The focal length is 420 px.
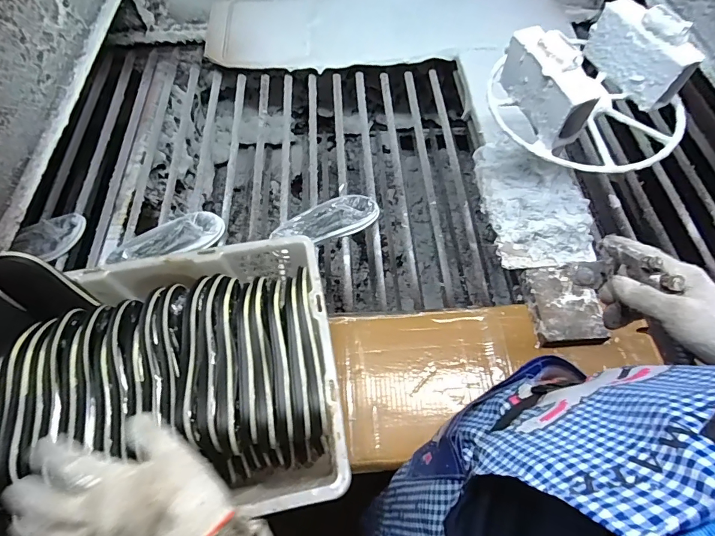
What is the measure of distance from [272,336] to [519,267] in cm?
45.4

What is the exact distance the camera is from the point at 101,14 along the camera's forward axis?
0.924 m

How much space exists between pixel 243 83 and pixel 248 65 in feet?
0.182

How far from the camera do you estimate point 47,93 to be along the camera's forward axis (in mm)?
762

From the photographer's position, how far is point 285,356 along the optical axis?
0.540 metres

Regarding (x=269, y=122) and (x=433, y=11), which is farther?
(x=269, y=122)

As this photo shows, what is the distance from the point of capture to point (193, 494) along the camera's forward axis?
367 mm

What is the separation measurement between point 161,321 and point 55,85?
0.567 m

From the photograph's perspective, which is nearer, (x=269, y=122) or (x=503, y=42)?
(x=503, y=42)

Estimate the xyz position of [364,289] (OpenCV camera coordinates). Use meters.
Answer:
(0.027, 0.077, 1.472)

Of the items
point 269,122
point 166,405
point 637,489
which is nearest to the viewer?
point 637,489

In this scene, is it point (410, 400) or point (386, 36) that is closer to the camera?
point (410, 400)

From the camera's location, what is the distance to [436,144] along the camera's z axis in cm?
154.7

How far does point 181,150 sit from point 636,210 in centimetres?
114.0

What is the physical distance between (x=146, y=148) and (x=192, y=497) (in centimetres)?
95.3

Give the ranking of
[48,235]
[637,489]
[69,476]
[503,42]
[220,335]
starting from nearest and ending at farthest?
[637,489] < [69,476] < [220,335] < [48,235] < [503,42]

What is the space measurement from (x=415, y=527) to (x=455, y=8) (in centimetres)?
117.6

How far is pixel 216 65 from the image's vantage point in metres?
1.119

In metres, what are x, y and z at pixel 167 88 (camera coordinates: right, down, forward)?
(-0.531, -0.503, 1.164)

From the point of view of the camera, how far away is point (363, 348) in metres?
0.706

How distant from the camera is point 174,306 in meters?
0.570

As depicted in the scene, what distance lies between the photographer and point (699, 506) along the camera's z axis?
18.6 cm

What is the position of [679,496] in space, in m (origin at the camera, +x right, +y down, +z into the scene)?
(0.151, 0.107, 0.195)
